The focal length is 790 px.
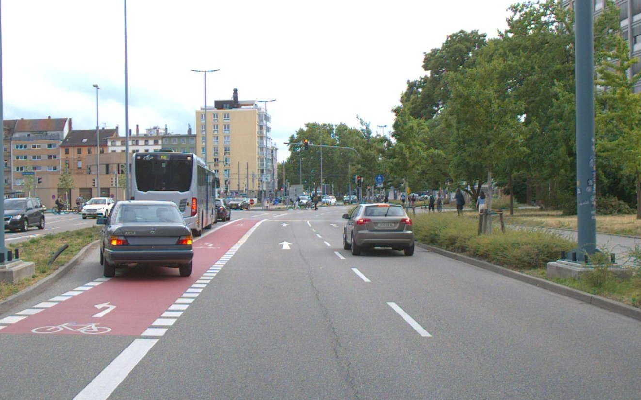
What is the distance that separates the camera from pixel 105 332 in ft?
28.8

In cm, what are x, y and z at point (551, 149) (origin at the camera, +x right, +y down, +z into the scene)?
(1239, -256, 4257)

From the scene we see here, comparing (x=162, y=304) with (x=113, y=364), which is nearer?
(x=113, y=364)

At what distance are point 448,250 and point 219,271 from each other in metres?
8.32

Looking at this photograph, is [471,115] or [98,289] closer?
[98,289]

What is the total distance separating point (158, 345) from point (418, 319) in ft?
11.6

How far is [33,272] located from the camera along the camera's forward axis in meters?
14.0

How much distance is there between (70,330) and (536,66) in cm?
3807

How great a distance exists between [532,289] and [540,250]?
10.1 feet

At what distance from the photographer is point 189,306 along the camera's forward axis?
11072 millimetres

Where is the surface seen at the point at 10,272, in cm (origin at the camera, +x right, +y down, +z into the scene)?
(-513, 115, 1283)

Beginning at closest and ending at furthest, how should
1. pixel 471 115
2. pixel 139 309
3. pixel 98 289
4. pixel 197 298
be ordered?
1. pixel 139 309
2. pixel 197 298
3. pixel 98 289
4. pixel 471 115

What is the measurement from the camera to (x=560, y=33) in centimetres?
4494

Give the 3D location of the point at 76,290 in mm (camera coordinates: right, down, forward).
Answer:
(-3996, 1424, 12765)

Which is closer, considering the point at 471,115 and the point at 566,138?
the point at 471,115

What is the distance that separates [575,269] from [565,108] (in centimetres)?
2770

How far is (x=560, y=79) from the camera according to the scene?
43615mm

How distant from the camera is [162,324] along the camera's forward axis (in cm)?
950

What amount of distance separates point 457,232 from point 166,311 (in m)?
13.7

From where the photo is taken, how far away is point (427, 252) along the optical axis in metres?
23.0

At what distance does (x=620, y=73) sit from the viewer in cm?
3698

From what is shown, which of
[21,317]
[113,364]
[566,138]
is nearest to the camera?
[113,364]

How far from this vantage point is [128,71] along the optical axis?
39.4 meters
